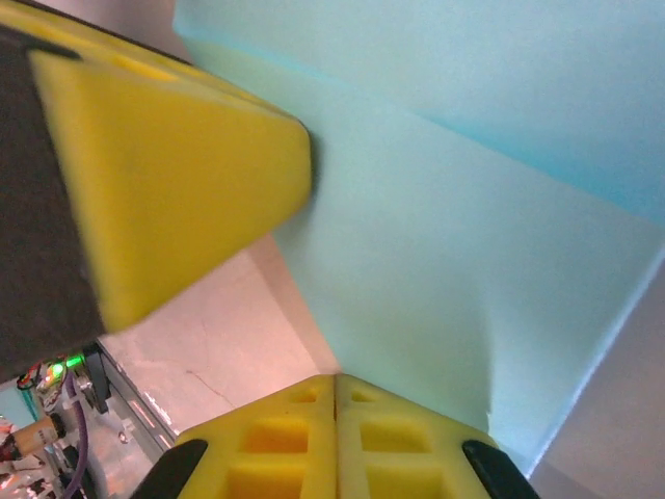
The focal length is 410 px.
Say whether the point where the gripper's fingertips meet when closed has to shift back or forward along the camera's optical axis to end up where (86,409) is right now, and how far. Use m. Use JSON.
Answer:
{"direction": "forward", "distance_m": 0.301}

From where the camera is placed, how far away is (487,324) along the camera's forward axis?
6.2cm

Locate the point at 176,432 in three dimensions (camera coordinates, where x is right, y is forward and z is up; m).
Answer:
(-0.081, 0.212, -0.096)

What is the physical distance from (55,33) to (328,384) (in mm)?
74

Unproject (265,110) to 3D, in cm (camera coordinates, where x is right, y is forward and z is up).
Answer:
(-1.0, 6.3, 2.1)

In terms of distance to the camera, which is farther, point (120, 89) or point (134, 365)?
point (134, 365)

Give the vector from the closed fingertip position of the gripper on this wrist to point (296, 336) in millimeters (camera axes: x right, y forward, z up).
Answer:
(-10, 7, 12)

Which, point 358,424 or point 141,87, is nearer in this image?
point 141,87

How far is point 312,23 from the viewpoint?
66 mm

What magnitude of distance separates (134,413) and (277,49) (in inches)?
10.78

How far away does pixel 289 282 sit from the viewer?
0.095 metres

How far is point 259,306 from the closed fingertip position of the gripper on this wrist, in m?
0.031

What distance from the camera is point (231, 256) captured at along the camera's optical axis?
0.064 metres

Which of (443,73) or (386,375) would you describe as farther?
(386,375)

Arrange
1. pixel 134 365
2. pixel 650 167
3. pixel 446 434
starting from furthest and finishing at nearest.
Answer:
pixel 134 365
pixel 446 434
pixel 650 167

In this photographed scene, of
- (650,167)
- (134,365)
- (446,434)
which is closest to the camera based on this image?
(650,167)

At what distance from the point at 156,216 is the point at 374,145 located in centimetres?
3.5

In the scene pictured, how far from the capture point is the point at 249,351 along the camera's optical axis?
0.396 ft

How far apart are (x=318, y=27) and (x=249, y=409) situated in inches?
2.63

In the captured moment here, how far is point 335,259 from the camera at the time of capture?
81mm

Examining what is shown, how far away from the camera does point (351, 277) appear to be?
0.261 feet

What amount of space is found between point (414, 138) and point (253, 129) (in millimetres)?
24

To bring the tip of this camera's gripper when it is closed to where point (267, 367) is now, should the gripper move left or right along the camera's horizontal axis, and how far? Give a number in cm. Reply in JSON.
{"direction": "left", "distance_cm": 1.9}

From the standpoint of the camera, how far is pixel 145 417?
251 millimetres

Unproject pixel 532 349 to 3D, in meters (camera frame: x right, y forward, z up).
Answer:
(0.029, 0.058, -0.014)

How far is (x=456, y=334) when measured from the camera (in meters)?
0.067

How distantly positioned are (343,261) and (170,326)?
0.109m
